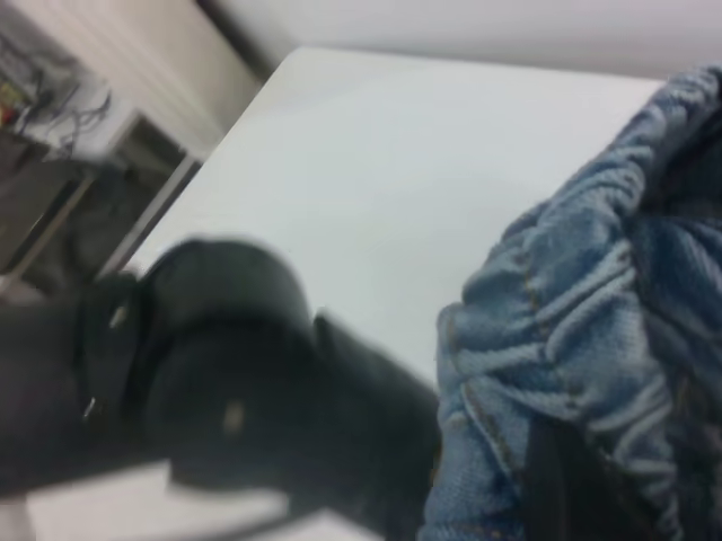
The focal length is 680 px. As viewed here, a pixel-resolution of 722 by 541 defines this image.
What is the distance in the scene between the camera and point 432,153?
1.852 feet

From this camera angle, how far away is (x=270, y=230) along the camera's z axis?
667mm

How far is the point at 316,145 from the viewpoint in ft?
2.261

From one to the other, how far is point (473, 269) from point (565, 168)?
9.2 centimetres

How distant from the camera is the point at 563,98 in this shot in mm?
502

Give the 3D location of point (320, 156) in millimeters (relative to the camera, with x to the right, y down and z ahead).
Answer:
(-33, -119, 676)

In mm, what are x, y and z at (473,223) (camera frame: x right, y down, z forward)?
(86, -38, 496)

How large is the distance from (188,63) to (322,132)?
273 millimetres

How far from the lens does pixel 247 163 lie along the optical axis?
76.4cm

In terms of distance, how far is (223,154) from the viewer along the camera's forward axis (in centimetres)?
81.2

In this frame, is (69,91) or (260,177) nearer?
(260,177)

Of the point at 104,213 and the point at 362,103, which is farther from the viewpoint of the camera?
the point at 104,213

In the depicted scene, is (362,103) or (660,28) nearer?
(660,28)

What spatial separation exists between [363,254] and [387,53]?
26.8cm

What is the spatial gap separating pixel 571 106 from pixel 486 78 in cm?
9.9

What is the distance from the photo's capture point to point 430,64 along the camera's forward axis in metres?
0.631

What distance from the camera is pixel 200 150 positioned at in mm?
972
